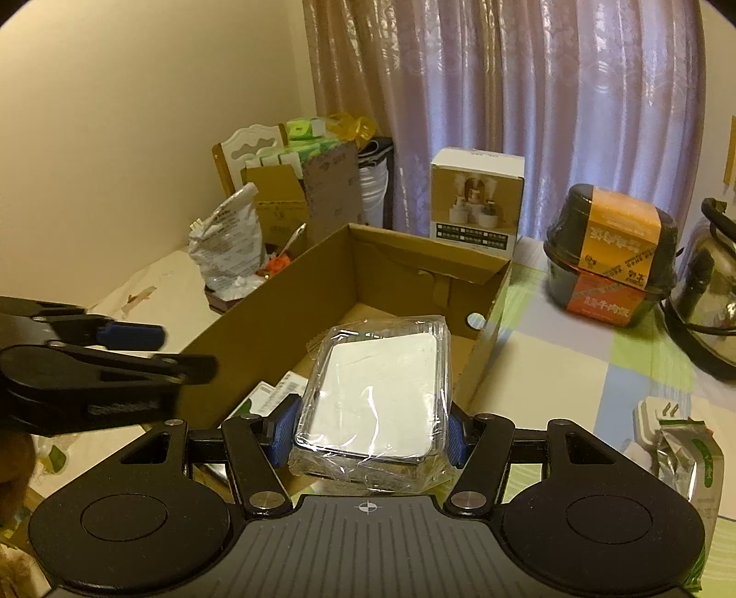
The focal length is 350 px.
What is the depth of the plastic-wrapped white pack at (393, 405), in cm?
13.1
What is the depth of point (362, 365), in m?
0.135
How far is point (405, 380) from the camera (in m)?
0.125
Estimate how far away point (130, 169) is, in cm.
106.4
